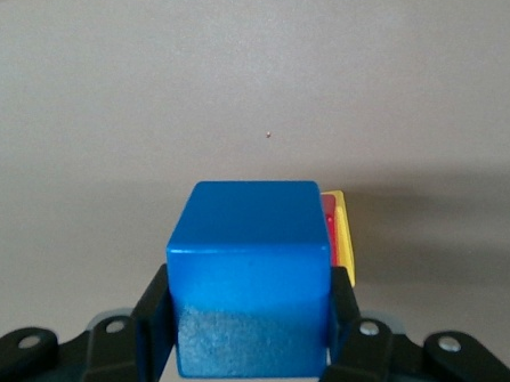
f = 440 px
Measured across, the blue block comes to 4.8 cm.
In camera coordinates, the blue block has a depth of 13.0 cm.
